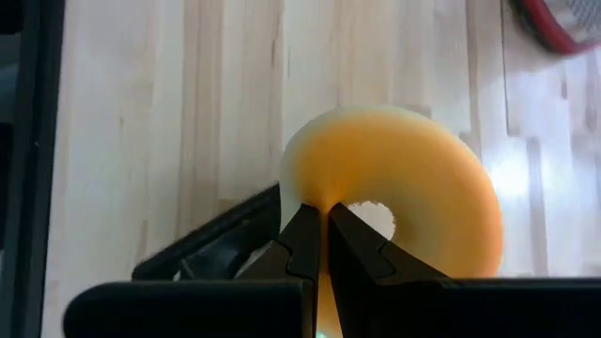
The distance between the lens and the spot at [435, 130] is 101 mm.
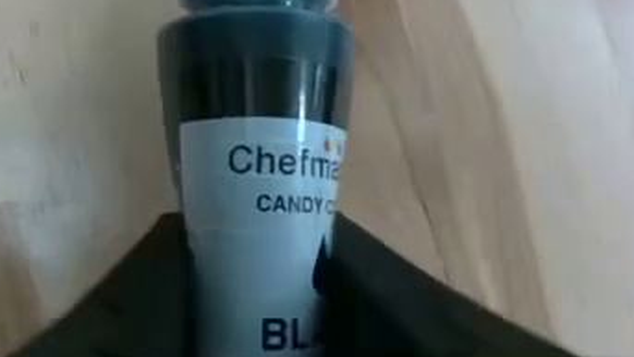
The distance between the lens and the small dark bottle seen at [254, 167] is 86 mm.
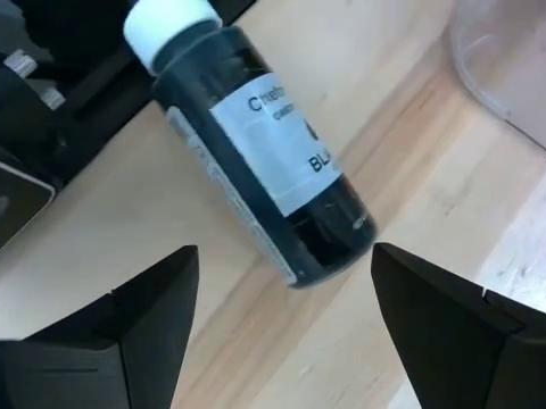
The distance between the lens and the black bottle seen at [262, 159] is 103 mm.
